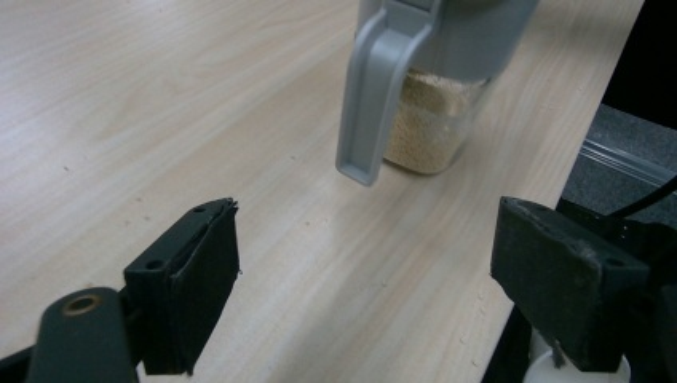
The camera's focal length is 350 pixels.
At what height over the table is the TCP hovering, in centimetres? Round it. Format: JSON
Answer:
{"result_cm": 6}
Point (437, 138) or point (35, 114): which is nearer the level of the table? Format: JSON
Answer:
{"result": "point (35, 114)"}
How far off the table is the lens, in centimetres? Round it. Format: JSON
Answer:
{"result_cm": 16}
